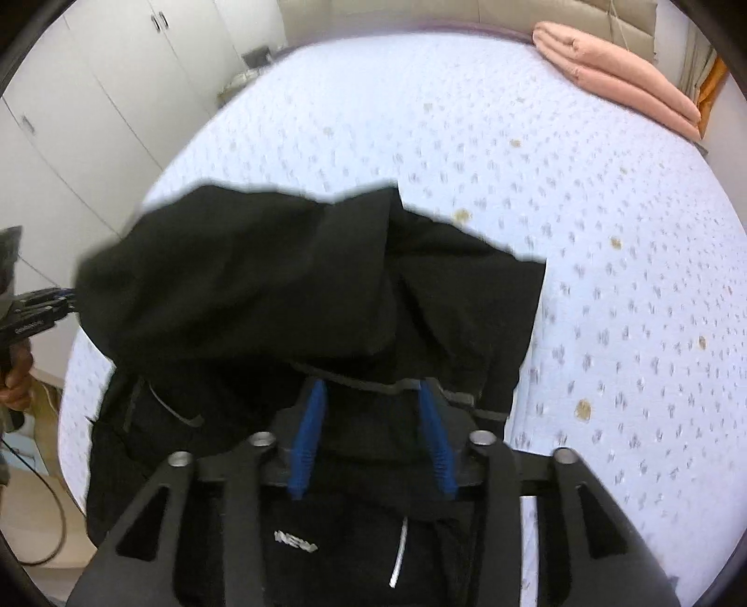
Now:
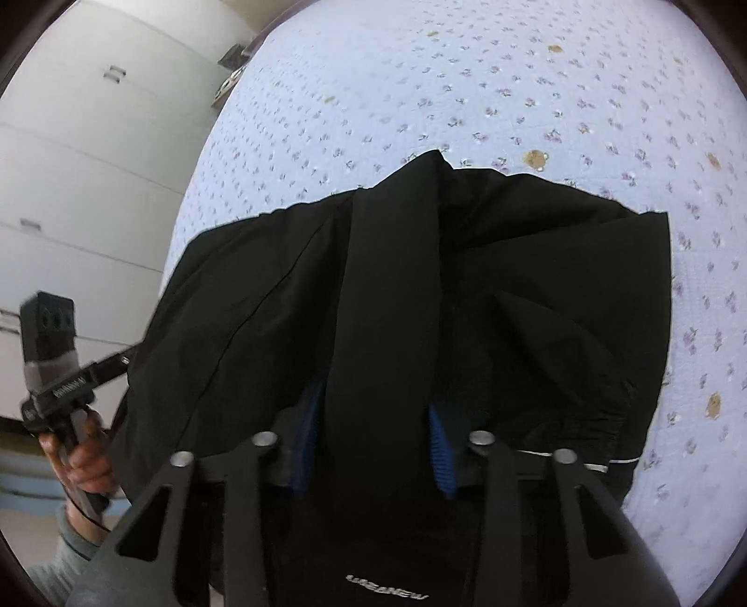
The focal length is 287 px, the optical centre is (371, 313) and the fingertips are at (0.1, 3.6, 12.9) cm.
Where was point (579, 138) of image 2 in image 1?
[500, 209]
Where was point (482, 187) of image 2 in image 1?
[416, 219]
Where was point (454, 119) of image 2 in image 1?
[414, 175]
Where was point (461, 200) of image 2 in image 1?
[401, 222]
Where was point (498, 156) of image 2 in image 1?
[435, 208]
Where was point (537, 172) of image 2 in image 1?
[459, 226]
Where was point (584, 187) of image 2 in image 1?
[491, 241]
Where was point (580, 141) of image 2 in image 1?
[500, 211]
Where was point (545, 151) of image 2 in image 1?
[470, 213]
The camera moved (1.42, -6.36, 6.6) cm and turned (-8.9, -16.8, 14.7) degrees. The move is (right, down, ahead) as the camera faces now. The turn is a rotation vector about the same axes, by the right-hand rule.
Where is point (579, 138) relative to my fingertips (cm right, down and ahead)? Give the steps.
In image 1: (500, 209)
Lens distortion: too large to triangulate
Estimated depth ≈ 15.9 cm
Right of the camera ≈ 17.4 cm
Down from the camera ≈ -14.6 cm
From the fingertips = (right, down, depth) - fingertips = (17.4, -14.6, 15.9) - (0.1, 3.6, 12.9) = (17.3, -18.2, 3.0) cm
Between the fingers? no
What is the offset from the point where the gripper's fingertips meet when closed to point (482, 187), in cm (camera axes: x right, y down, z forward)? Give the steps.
In image 1: (416, 219)
Lens distortion: too large to triangulate
Estimated depth ≈ 14.6 cm
Right of the camera ≈ 6.5 cm
Down from the camera ≈ -7.3 cm
From the fingertips = (right, down, depth) - fingertips = (6.5, -7.3, 14.6) - (0.1, 3.6, 12.9) = (6.4, -10.9, 1.7) cm
Between the fingers? no
